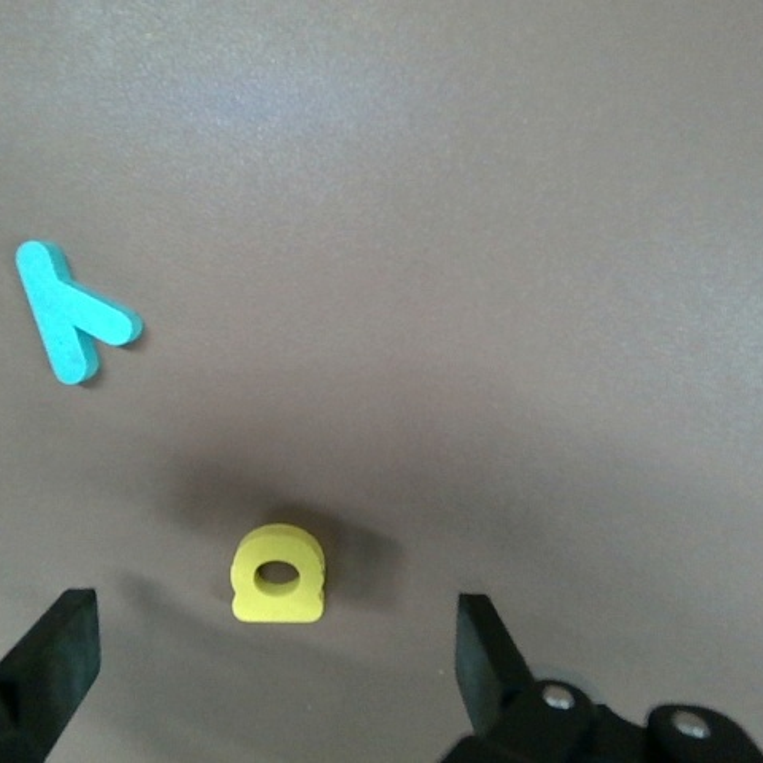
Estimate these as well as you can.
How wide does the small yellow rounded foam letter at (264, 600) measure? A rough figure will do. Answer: 1 inch
